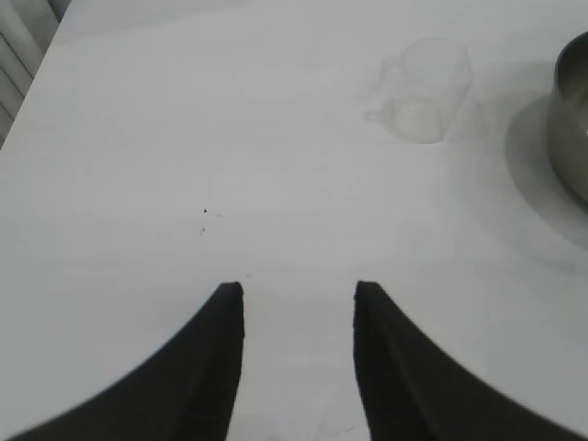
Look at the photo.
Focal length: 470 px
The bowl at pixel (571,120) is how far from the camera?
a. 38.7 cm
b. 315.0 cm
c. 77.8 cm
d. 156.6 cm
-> a. 38.7 cm
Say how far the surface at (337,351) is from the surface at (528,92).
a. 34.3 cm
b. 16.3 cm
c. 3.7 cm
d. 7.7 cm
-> a. 34.3 cm
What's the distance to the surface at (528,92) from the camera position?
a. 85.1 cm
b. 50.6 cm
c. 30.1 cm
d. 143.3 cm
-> b. 50.6 cm
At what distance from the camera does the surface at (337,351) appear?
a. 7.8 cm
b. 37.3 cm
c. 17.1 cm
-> b. 37.3 cm
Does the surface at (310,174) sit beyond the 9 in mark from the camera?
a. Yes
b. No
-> a. Yes
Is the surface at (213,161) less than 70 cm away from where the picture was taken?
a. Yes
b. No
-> a. Yes
